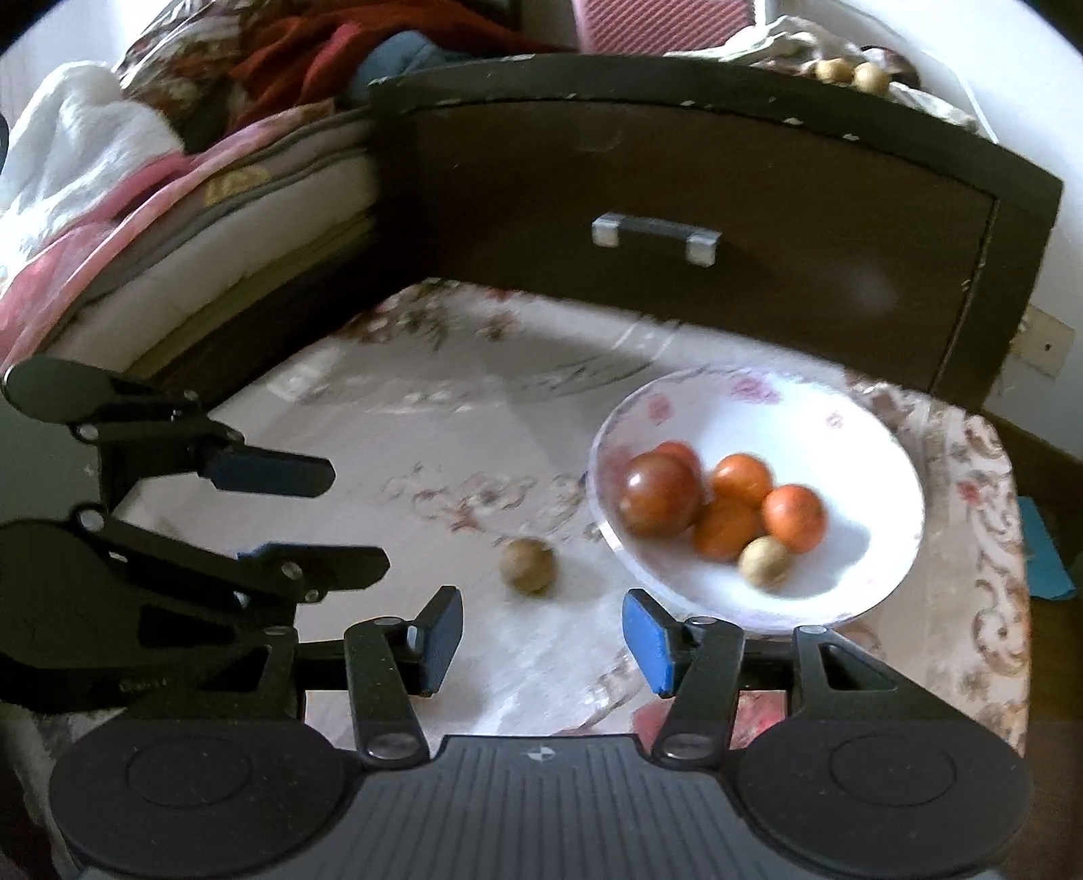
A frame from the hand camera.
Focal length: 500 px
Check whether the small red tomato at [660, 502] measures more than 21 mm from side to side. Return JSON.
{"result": true}
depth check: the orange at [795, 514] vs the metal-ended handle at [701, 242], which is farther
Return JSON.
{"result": "metal-ended handle"}
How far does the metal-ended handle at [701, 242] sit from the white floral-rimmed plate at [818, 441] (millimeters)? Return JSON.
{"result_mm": 153}
